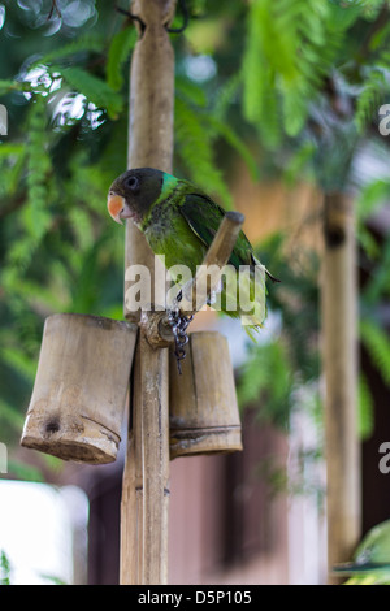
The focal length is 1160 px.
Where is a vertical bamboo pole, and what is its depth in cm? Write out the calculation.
Pixel: (341, 380)
Edges: (338, 193), (343, 559)
Apparent span = sqrt((343 - 338)^2 + (559 - 193)^2) = 366 px
Physical span ≈ 52.8 cm
Distance from the camera = focal length * physical span / apparent span = 1160 * 52.8 / 366 = 167.3 cm
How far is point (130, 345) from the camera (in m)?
1.17
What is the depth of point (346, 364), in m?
1.68
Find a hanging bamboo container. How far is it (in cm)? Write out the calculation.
Pixel: (81, 388)
Edges: (66, 459), (95, 316)
Apparent span = sqrt((95 - 66)^2 + (459 - 316)^2) = 146 px
Physical span ≈ 14.4 cm
Distance from the camera = focal length * physical span / apparent span = 1160 * 14.4 / 146 = 114.4 cm
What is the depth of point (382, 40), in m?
1.60
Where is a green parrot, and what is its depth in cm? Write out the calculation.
Pixel: (190, 237)
Edges: (124, 173), (265, 310)
Apparent span = sqrt((265 - 124)^2 + (310 - 173)^2) = 197 px
Physical span ≈ 20.5 cm
Distance from the camera = focal length * physical span / apparent span = 1160 * 20.5 / 197 = 120.7 cm
